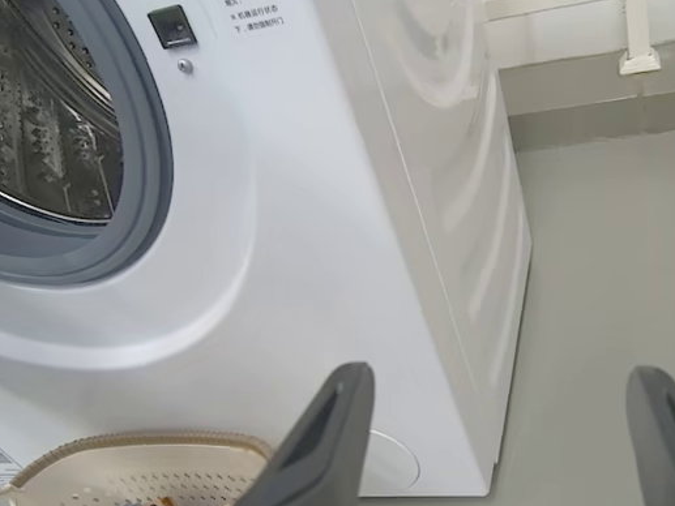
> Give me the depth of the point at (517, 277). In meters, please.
0.737 meters
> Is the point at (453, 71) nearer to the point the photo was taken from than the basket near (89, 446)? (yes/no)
yes
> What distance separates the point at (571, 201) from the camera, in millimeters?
945 millimeters
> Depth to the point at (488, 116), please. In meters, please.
0.663 meters
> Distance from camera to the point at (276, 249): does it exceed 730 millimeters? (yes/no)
no
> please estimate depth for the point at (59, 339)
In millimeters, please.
605 millimeters
